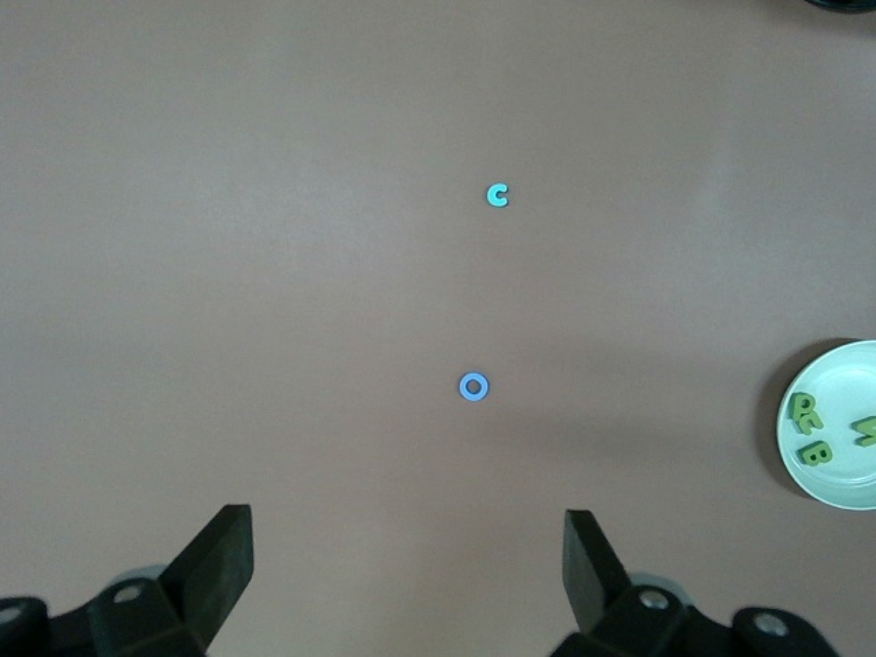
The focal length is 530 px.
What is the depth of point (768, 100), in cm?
58.7
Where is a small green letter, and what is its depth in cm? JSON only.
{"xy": [804, 414], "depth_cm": 61.1}
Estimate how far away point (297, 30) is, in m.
0.591
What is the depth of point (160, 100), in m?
0.602
